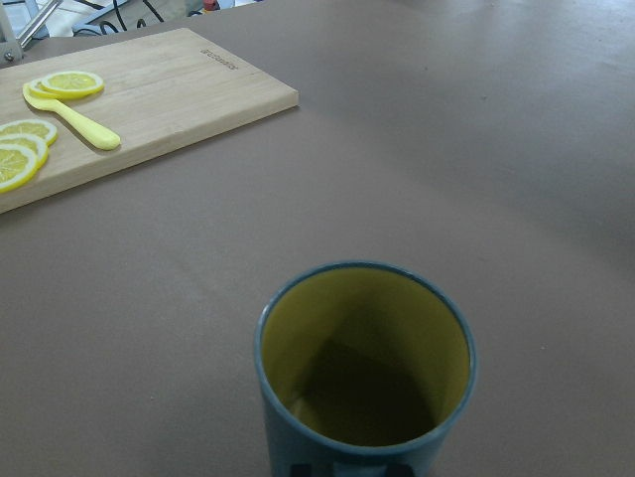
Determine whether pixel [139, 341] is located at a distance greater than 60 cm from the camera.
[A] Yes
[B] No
[B] No
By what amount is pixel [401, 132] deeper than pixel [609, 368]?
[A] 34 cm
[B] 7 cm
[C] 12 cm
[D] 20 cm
[D] 20 cm
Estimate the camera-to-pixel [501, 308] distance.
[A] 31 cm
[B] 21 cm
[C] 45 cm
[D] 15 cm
[A] 31 cm
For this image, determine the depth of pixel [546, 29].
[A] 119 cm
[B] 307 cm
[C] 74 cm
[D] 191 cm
[C] 74 cm
